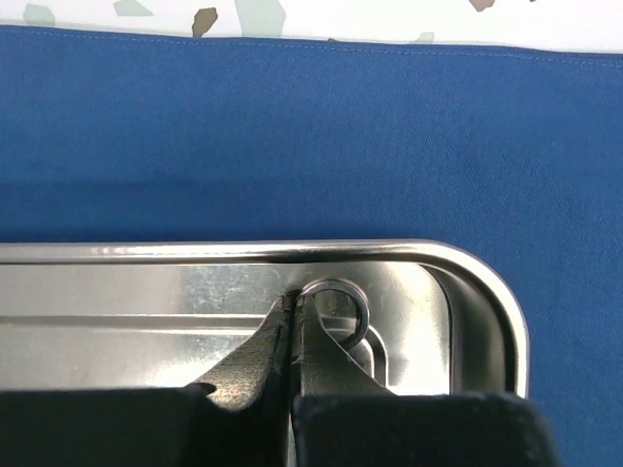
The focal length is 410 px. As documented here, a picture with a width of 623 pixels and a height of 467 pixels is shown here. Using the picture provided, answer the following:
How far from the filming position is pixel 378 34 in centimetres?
14.6

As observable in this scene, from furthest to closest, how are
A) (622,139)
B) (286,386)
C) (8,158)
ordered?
(8,158) → (622,139) → (286,386)

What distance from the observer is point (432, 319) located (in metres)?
0.152

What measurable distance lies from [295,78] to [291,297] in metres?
0.077

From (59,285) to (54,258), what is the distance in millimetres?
13

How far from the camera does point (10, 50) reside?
0.154 meters

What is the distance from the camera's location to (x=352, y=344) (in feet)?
0.500

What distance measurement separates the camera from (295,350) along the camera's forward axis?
0.095 metres

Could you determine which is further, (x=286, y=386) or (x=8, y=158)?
(x=8, y=158)

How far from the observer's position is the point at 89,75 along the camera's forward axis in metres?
0.152

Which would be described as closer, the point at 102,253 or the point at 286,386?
the point at 286,386

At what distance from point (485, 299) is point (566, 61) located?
0.086m

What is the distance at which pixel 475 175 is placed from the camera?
0.466 ft

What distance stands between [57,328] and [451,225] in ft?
0.489

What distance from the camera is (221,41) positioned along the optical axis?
148 mm

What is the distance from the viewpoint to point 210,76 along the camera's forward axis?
0.148 meters

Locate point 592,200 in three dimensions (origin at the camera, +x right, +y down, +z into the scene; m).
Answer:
(0.097, -0.011, 0.139)

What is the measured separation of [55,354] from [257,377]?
115mm

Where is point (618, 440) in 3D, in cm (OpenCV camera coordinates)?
(11.0, 7.4, 14.4)

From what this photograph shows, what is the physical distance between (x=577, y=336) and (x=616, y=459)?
47 millimetres

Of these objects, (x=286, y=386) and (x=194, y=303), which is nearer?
(x=286, y=386)

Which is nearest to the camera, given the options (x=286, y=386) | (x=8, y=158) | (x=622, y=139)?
(x=286, y=386)

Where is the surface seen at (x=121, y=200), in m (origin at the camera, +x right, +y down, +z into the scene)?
(-0.071, -0.012, 0.154)
